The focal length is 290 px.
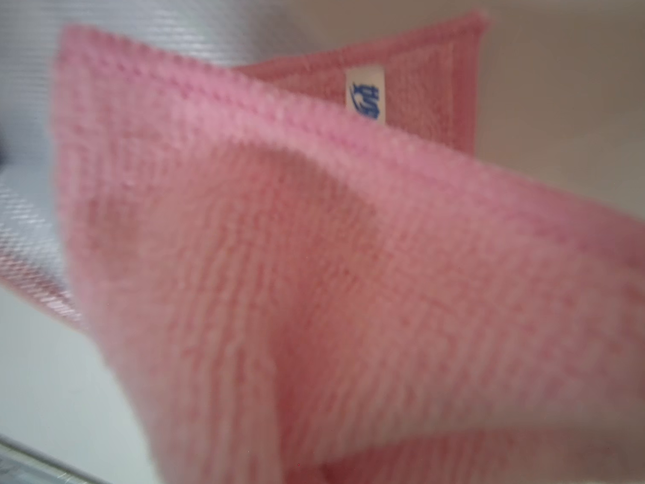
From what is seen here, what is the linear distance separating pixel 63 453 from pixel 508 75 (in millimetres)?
339

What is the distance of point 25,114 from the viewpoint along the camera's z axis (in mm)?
101

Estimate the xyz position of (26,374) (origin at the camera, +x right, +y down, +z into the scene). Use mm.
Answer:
(-185, 77, 173)

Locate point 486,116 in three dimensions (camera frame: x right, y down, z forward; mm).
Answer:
(53, -37, 94)

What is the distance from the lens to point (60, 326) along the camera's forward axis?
152 mm

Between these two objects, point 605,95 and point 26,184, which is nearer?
point 605,95

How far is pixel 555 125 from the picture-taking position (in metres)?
0.094

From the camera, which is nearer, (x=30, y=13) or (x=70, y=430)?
(x=30, y=13)

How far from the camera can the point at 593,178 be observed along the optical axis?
9.9 centimetres

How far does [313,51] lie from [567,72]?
7.6cm

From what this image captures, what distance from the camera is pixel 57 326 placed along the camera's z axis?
15.2 centimetres

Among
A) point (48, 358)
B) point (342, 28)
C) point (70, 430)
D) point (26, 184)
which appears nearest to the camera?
point (342, 28)

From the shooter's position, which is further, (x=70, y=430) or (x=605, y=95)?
(x=70, y=430)

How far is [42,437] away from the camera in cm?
20.3

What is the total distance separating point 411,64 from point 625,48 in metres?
0.060

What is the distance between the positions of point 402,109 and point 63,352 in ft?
0.699

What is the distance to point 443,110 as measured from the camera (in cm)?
9.4

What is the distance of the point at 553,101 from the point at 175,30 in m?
0.116

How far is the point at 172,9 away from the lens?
8.1cm

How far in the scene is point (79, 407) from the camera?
7.23 inches

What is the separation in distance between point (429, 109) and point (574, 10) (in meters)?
0.042

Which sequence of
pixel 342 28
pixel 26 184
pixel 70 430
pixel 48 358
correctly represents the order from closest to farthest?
pixel 342 28
pixel 26 184
pixel 48 358
pixel 70 430

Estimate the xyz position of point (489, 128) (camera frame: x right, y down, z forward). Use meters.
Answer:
(0.054, -0.034, 0.095)
